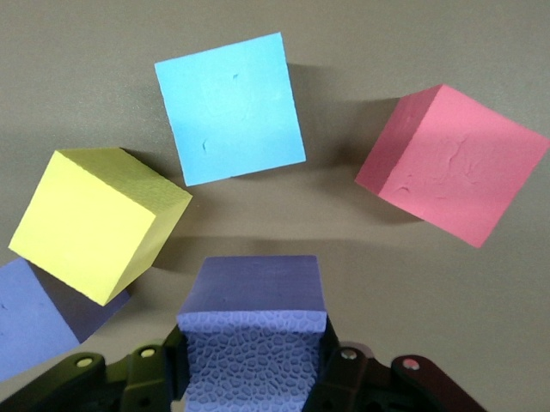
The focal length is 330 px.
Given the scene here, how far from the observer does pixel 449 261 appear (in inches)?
9.02

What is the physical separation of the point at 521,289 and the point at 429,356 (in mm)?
80

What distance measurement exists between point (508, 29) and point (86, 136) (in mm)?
274

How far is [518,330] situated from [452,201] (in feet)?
0.484

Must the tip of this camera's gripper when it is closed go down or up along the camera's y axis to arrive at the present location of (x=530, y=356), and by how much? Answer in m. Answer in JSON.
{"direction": "down", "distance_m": 0.045}

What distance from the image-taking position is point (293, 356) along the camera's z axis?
13.0cm

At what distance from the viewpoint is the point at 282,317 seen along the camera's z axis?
0.419 feet

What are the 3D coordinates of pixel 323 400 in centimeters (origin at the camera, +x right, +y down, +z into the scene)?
(1.2, 4.9, 8.5)

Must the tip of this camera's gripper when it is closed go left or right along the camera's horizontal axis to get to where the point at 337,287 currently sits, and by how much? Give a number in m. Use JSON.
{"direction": "right", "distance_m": 0.052}

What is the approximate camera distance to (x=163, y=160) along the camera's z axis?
8.77 inches

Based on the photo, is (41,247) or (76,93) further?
(76,93)

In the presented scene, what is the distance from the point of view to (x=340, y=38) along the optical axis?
20.3 centimetres

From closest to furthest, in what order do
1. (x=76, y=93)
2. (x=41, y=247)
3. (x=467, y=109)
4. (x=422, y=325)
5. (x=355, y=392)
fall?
(x=355, y=392)
(x=467, y=109)
(x=41, y=247)
(x=76, y=93)
(x=422, y=325)

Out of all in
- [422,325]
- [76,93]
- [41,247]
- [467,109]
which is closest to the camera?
[467,109]

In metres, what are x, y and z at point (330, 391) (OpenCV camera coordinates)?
(0.014, 0.049, 0.088)

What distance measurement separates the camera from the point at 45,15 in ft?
0.679

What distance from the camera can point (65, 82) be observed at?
215mm

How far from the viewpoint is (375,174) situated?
0.182 meters

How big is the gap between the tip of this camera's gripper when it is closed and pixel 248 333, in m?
0.038

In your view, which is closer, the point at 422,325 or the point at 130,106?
the point at 130,106

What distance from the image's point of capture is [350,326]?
0.242 m

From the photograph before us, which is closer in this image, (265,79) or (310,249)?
(265,79)

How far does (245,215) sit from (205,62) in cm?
10.4

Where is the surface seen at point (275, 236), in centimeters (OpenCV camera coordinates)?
(-0.2, 1.9, 23.0)

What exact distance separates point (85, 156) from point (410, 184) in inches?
6.66

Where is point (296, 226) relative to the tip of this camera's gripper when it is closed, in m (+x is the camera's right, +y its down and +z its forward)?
(0.023, -0.051, 0.064)

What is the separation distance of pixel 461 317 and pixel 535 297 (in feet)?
0.172
